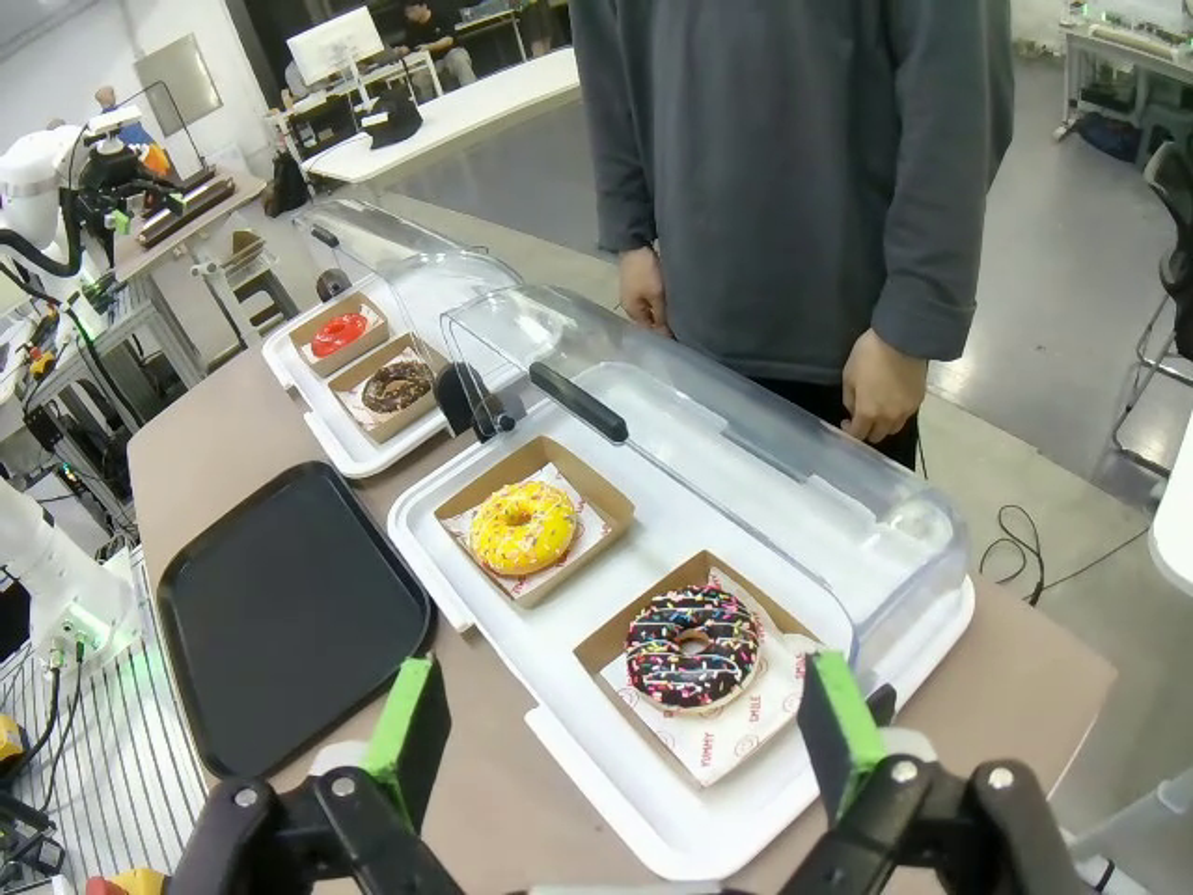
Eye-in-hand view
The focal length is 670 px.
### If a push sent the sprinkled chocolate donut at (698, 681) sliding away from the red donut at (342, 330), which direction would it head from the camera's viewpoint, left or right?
Right

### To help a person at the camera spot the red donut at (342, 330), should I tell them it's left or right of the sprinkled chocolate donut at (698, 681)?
Left

